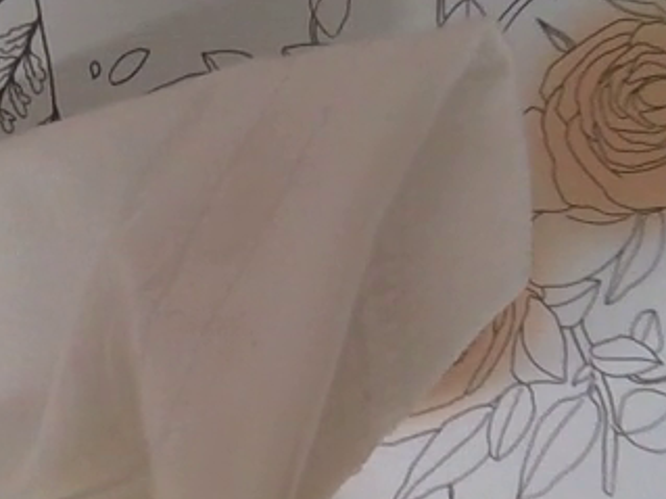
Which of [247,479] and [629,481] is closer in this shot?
[247,479]

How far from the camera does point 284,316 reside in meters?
0.10

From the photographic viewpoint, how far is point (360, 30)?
114 mm

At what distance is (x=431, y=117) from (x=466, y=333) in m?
0.03

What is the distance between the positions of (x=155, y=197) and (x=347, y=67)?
0.100 ft

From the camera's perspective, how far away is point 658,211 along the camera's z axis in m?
0.12

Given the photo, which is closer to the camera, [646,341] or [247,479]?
[247,479]

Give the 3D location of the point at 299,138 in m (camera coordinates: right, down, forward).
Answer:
(-0.005, -0.014, 0.108)

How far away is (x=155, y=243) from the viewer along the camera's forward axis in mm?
106

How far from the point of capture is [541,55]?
0.383 feet

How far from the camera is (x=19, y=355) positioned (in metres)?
0.10

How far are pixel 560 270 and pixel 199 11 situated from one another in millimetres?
61

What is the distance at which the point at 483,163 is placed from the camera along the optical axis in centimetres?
11.4

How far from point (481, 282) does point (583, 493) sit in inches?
1.33

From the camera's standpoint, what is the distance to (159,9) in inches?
4.37

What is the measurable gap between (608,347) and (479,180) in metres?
0.03

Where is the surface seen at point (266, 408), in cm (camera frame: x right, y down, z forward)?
(-0.8, 2.0, 10.1)

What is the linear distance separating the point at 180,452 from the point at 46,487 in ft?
0.07

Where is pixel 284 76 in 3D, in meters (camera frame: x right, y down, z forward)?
(-0.007, -0.023, 0.110)

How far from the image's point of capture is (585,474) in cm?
11.9
